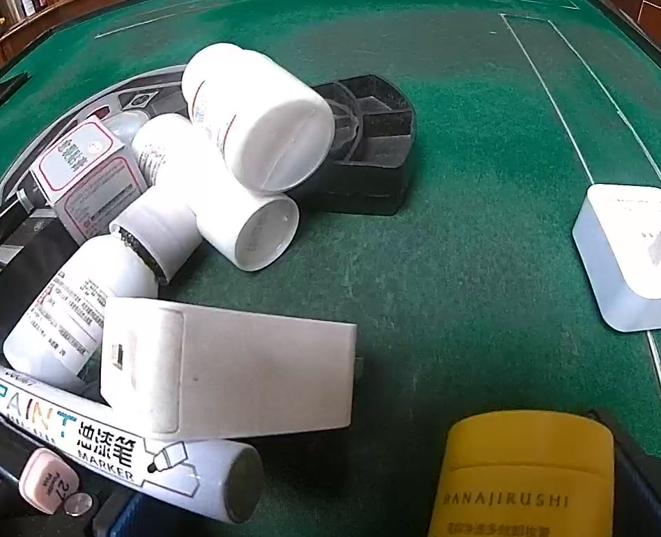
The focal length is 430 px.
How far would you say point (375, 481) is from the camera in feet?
0.337

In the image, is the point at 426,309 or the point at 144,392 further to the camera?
the point at 426,309

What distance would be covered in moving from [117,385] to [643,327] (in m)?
0.148

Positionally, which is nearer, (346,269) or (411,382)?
(411,382)

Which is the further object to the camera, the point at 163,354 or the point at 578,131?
the point at 578,131

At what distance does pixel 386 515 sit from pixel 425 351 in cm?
5.0

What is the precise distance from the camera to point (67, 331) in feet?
0.372

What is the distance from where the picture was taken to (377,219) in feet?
0.527

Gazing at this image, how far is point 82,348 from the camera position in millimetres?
116

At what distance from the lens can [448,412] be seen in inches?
4.40

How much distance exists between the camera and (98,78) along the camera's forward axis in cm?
31.0

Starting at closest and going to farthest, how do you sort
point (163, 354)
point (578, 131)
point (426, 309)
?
point (163, 354), point (426, 309), point (578, 131)

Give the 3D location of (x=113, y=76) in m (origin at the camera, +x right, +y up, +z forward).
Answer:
(-0.189, 0.160, 0.304)

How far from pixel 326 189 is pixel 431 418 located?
87 mm

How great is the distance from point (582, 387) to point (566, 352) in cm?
1.3

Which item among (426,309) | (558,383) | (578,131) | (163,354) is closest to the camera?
(163,354)

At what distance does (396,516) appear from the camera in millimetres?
96

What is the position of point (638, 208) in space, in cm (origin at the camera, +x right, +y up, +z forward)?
(10.3, 2.2, 11.7)

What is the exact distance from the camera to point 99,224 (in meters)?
0.144

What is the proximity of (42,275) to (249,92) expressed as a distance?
0.094 m

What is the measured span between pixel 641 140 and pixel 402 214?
15.2 centimetres

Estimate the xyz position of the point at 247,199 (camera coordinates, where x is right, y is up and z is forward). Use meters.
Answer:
(-0.026, 0.021, 0.132)

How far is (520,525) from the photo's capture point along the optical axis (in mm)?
60
